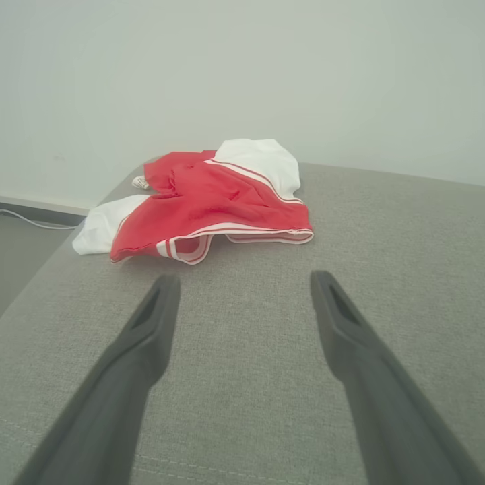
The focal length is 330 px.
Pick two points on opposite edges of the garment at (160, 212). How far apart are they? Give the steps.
Actual span ≈ 26.6 cm
Opposite edges: (81, 228), (300, 185)
Apparent span = √((300 − 81)² + (228 − 185)²) = 223 px
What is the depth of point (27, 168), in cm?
91.6
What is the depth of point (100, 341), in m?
0.266
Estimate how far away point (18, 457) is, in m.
0.215
